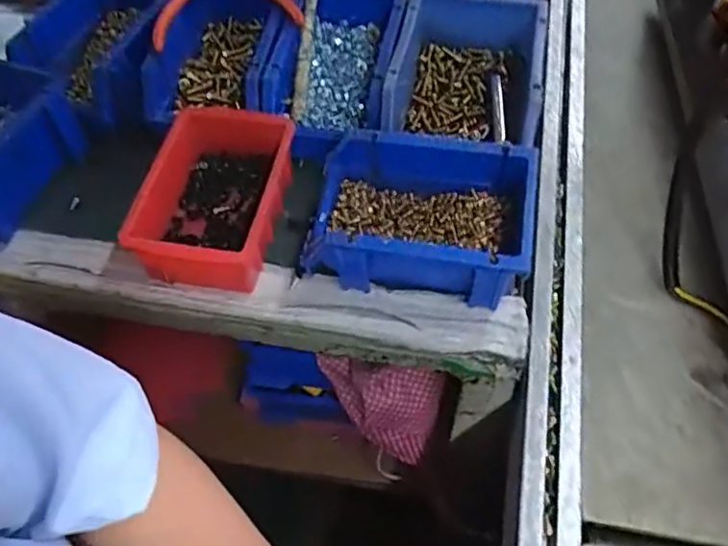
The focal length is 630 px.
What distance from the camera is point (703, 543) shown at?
402 mm

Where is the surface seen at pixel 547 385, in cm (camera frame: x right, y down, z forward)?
(13.5, 8.3, 45.9)

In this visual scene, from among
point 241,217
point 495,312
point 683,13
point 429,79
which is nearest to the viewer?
point 495,312

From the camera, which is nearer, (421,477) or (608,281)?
(608,281)

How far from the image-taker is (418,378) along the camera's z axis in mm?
601

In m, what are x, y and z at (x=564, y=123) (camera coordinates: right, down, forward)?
(0.194, -0.144, 0.599)

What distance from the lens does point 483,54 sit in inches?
22.71

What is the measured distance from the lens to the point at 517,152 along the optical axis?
0.444 metres

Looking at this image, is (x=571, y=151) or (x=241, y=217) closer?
(x=241, y=217)

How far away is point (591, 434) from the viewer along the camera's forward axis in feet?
1.439

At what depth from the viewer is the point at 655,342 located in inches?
18.67

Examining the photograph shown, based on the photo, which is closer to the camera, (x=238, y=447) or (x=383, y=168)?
(x=383, y=168)

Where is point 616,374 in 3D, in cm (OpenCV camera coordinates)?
(18.8, 7.5, 46.3)

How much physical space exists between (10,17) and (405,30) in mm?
381

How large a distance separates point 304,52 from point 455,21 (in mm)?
139

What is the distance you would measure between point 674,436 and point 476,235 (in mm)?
200

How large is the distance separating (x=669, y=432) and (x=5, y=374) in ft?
1.356

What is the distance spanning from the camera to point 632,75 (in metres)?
0.636

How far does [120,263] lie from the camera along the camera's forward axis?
0.497 meters

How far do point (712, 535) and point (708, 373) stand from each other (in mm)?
116

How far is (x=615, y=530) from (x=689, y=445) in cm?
8.5

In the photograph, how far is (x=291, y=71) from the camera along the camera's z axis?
0.544 m

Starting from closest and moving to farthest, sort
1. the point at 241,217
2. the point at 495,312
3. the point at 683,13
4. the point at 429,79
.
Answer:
the point at 495,312
the point at 241,217
the point at 429,79
the point at 683,13
